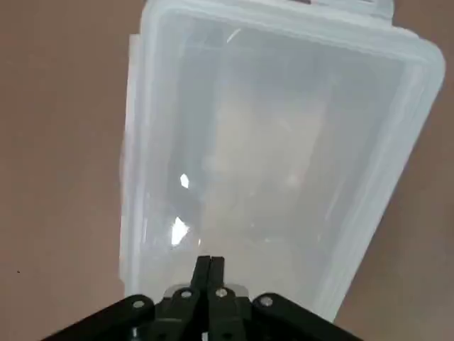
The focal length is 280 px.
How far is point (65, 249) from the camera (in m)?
0.33
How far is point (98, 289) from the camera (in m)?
0.35
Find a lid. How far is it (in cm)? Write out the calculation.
Location: (278, 115)
Edge pixels: (126, 136), (402, 168)
Size in the image = √((402 − 126)² + (168 − 136)²) = 278 px
True size ≈ 27.2 cm
Depth = focal length × true size ÷ size in the image = 280 × 27.2 ÷ 278 = 27.4 cm
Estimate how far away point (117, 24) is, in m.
0.24
